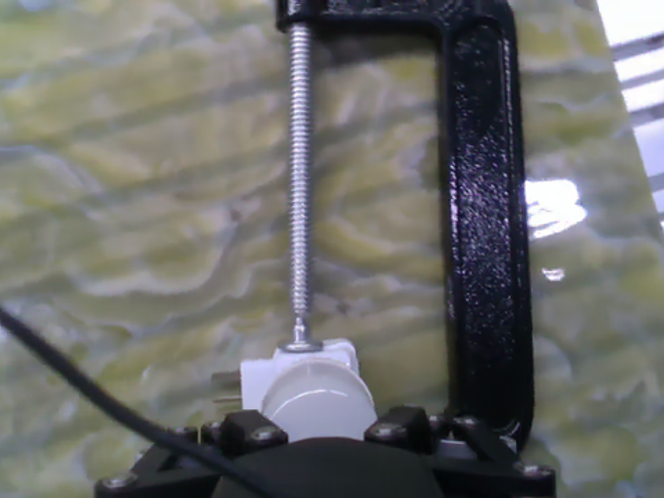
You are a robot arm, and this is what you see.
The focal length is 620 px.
Work out how far the point at (54, 338) is from the camera's viewpoint. (Unit: cm)

I'd say 35.6 cm.

Work out how far the point at (404, 313) is from the camera's viewpoint. (Unit: cm)

I'd say 35.7 cm.

Work out how far the point at (334, 206) is from the camera's viewpoint. (Unit: cm)

I'd say 35.8 cm.

Work out how far the point at (299, 252) is from the camera's viewpoint. (Unit: cm)

I'd say 33.5 cm.

